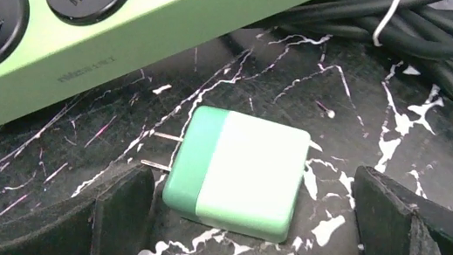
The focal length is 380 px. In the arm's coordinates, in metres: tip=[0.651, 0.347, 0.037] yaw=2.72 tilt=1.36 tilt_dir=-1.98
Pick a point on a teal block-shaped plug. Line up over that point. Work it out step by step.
Teal block-shaped plug: at (236, 175)
Where the gripper would land: (251, 173)
Error right in the image ≈ -0.004 m
Error up in the image ≈ -0.005 m
Image right, in the arm's axes = (cos(yaw), sin(yaw)) = (cos(2.72), sin(2.72)) = (-0.912, 0.409)
Image up, in the arm's axes = (-sin(yaw), cos(yaw)) = (-0.409, -0.912)
Move = error right × image right + error up × image up = -0.004 × (-0.912, 0.409) + (-0.005) × (-0.409, -0.912) = (0.006, 0.003) m
New position = tip + move = (0.651, 0.347) + (0.006, 0.003) = (0.657, 0.350) m
Length of the move = √(0.006² + 0.003²) = 0.007 m
Already lined up (within 0.02 m)? 0.007 < 0.02, so yes
